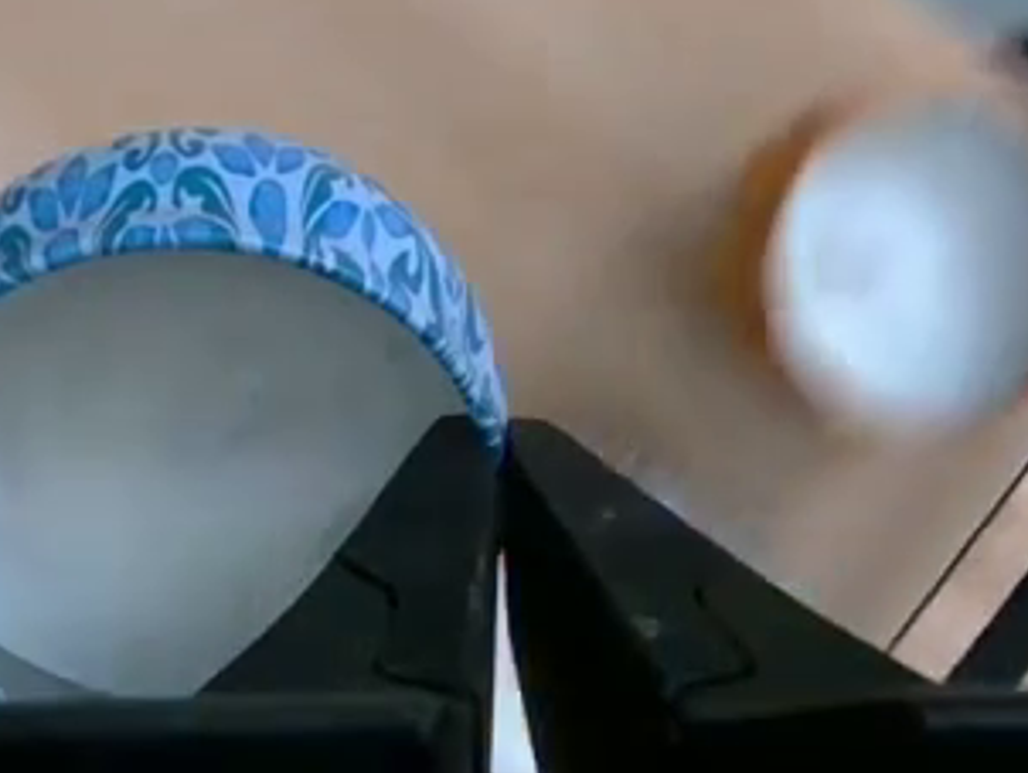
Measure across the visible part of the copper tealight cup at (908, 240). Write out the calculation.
Physical size: about 5.6 cm
Edge pixels: (908, 100), (908, 430)
Apparent size = 430 - 100 = 330 px
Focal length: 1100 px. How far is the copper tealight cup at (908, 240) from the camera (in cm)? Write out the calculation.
Depth = focal length * physical size / apparent size = 1100 * 5.6 / 330 = 18.7 cm
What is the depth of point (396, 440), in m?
0.111
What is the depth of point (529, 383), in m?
0.216
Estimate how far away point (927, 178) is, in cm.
19.2
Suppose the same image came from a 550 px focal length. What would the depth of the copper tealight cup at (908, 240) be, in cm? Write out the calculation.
Depth = focal length * physical size / apparent size = 550 * 5.6 / 330 = 9.3 cm
